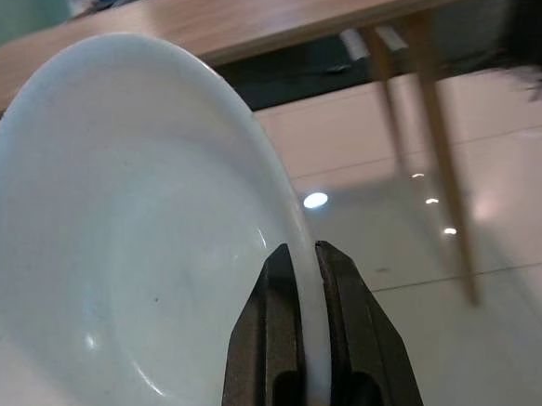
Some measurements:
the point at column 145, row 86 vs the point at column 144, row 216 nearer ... the point at column 145, row 86
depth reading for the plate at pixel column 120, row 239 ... 14 cm
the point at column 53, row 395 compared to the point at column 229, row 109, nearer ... the point at column 229, row 109
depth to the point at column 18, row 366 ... 14 cm
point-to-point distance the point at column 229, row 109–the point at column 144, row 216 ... 8 cm
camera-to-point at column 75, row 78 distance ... 11 cm
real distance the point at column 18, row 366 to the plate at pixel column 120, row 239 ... 6 cm
